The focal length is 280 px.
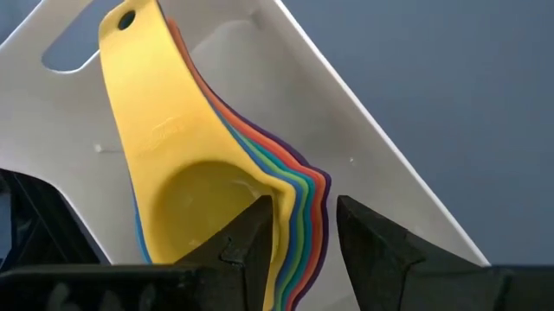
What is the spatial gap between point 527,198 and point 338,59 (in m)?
0.140

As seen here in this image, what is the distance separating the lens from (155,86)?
126 millimetres

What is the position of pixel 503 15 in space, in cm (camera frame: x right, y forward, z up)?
(12.8, 15.8, 8.2)

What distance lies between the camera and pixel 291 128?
183 mm

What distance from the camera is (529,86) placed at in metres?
0.159

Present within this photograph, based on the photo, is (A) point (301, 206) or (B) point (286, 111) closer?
(A) point (301, 206)

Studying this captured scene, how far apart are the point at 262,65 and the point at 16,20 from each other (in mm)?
203

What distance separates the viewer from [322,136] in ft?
0.591

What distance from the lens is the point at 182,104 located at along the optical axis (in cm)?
12.3

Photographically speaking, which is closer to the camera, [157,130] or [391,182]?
[157,130]

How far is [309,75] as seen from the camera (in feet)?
0.586

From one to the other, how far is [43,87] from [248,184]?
122 mm

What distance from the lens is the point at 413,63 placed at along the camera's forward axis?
16.9 centimetres

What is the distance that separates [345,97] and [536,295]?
0.496ft

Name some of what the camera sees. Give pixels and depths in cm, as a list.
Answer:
- basket [347, 130]: 17.8 cm

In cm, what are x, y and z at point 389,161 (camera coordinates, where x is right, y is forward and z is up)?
(6.9, 17.6, -0.2)

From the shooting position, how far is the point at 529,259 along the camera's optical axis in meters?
0.168
